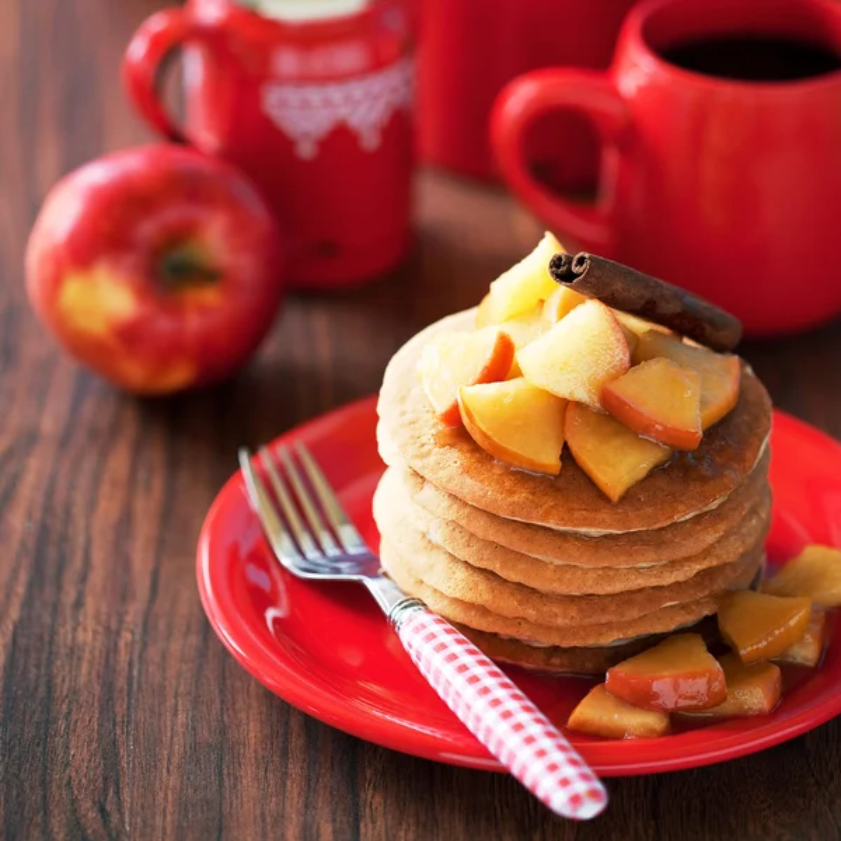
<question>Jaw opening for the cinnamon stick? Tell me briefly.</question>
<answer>About 1.1 centimetres.</answer>
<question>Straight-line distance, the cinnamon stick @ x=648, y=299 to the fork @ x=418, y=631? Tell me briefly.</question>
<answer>approx 10.5 centimetres</answer>
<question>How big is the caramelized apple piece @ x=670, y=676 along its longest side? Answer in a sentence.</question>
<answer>I'd guess 2.9 centimetres.</answer>
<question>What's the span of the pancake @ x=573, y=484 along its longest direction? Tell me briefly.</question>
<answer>Estimated 9.1 centimetres.</answer>
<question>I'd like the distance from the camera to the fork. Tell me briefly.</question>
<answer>Estimated at 53.4 centimetres.</answer>
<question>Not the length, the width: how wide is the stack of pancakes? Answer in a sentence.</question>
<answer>It's about 9.7 centimetres across.</answer>
